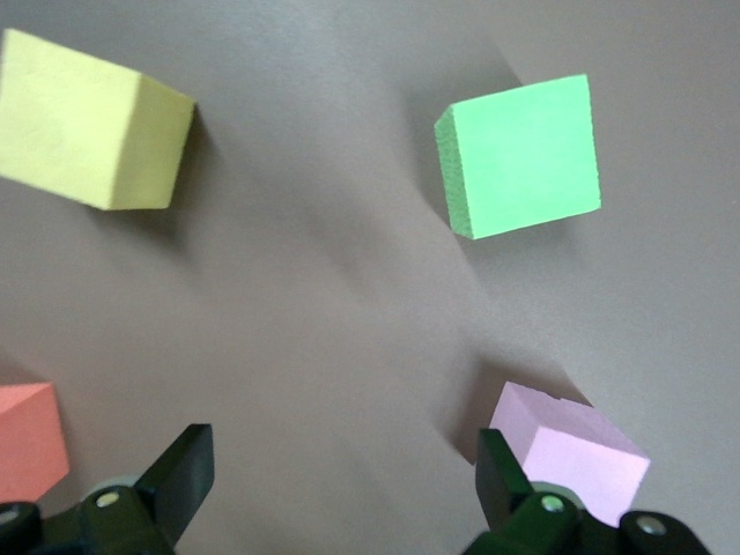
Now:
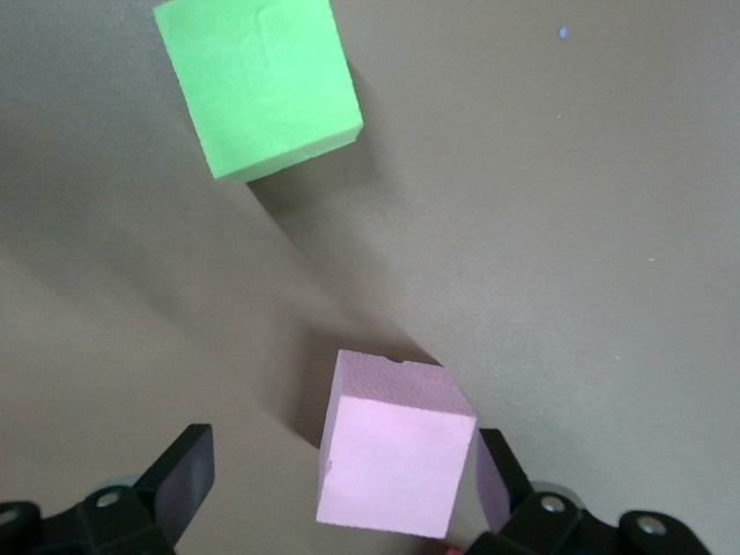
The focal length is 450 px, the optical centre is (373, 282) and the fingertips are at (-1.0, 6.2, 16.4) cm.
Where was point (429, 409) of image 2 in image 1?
[611, 448]
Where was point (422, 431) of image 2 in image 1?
[602, 465]
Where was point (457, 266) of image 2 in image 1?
[620, 323]
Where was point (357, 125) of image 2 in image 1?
[594, 208]
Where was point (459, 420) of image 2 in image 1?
[635, 460]
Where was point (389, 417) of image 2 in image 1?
[576, 449]
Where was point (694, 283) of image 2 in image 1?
out of view
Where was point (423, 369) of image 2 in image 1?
[581, 408]
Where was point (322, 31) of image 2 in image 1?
[581, 132]
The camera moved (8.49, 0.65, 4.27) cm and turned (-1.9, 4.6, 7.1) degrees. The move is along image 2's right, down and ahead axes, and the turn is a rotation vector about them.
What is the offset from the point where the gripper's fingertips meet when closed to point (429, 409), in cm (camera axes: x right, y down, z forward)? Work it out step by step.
In image 1: (611, 448)
Lens distortion: small
Corrected for the turn = (611, 448) rotated by (1.9, -4.6, -7.1) degrees = (581, 398)
Shift in x = 581 − 429 = 152 px
Pixels from centre = 581 − 373 = 208 px
Depth = (focal length × move right − pixels from centre × move ahead) ÷ shift = (450 × 8.49 − 208 × 4.27) ÷ 152 = (3820.5 − 888.16) ÷ 152 = 2932.34 ÷ 152 = 19.3 cm
Right of the camera = (x − centre x) × depth ÷ focal length = (429 − 373) × 19.3 ÷ 450 = 2.4 cm
Down from the camera = (y − centre y) × depth ÷ focal length = (409 − 282) × 19.3 ÷ 450 = 5.4 cm
From the fingertips = (right, down, depth) − fingertips = (2.4, 5.4, 19.3) − (-1.0, 6.2, 16.4) = (3.4, -0.8, 2.9) cm
Between the fingers? no
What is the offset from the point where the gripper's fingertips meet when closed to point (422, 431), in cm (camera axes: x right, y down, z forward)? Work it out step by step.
In image 1: (602, 465)
Lens distortion: small
Corrected for the turn = (602, 465) rotated by (1.9, -4.6, -7.1) degrees = (575, 415)
Shift in x = 575 − 422 = 153 px
Pixels from centre = 575 − 373 = 202 px
Depth = (focal length × move right − pixels from centre × move ahead) ÷ shift = (450 × 8.49 − 202 × 4.27) ÷ 153 = (3820.5 − 862.54) ÷ 153 = 2957.96 ÷ 153 = 19.3 cm
Right of the camera = (x − centre x) × depth ÷ focal length = (422 − 373) × 19.3 ÷ 450 = 2.1 cm
Down from the camera = (y − centre y) × depth ÷ focal length = (431 − 282) × 19.3 ÷ 450 = 6.4 cm
From the fingertips = (right, down, depth) − fingertips = (2.1, 6.4, 19.3) − (-1.0, 6.2, 16.4) = (3.1, 0.2, 2.9) cm
Between the fingers? no
